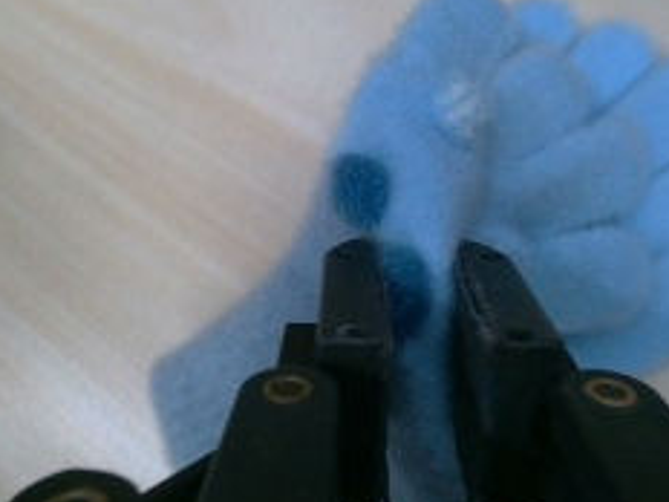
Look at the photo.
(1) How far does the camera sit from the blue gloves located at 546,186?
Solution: The camera is 12.1 centimetres from the blue gloves located at 546,186.
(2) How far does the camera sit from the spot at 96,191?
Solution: The camera is 16.2 centimetres from the spot at 96,191.
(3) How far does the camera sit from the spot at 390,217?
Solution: The camera is 11.1 centimetres from the spot at 390,217.
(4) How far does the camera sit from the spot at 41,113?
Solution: The camera is 16.8 centimetres from the spot at 41,113.
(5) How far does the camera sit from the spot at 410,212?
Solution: The camera is 10.7 centimetres from the spot at 410,212.
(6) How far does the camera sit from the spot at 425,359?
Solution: The camera is 9.5 centimetres from the spot at 425,359.
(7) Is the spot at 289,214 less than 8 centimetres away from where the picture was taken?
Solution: no
